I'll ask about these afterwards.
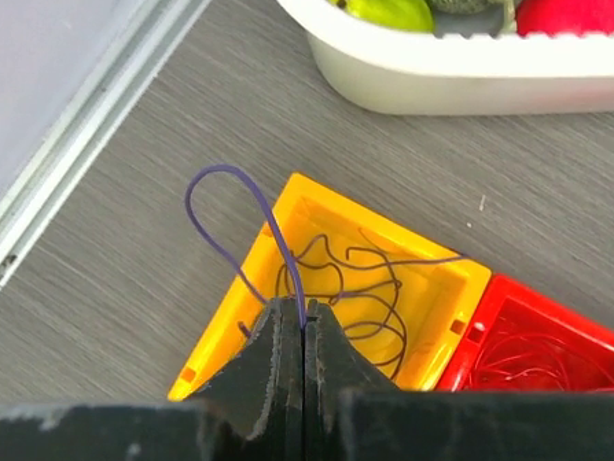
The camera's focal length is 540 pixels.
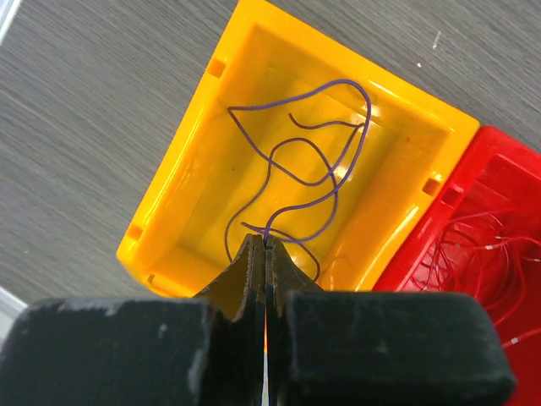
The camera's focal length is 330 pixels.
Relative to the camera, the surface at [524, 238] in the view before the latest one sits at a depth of 35.6 centimeters.
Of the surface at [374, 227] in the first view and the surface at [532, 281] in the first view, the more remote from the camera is the surface at [532, 281] in the first view.
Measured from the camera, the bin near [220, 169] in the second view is 22.8 centimeters away.
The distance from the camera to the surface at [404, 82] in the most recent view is 14.2 centimeters.
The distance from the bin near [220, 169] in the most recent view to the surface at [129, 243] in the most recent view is 8.4 centimeters.
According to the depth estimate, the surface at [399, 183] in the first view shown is 36.7 centimeters from the camera.
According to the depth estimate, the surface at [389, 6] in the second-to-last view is 30.2 centimeters from the camera.
